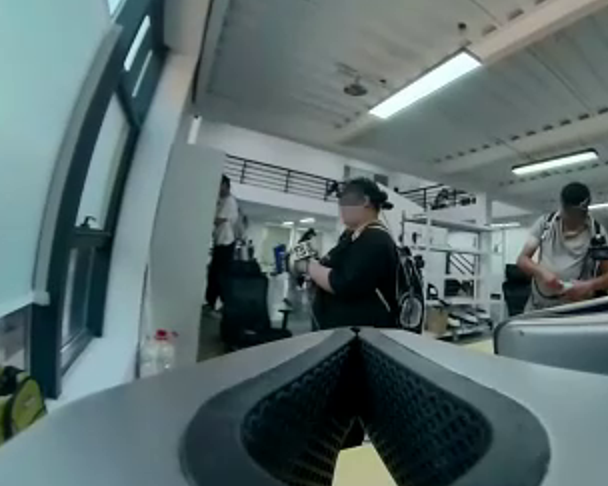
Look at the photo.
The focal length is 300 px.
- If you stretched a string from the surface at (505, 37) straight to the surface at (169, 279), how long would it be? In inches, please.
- 113.4 inches
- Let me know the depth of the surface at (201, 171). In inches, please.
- 86.0 inches
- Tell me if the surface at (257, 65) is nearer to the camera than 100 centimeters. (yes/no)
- no
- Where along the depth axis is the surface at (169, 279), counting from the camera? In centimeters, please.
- 206.8 centimeters
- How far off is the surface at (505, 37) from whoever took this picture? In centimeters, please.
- 146.3 centimeters
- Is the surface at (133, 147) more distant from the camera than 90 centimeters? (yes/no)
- yes
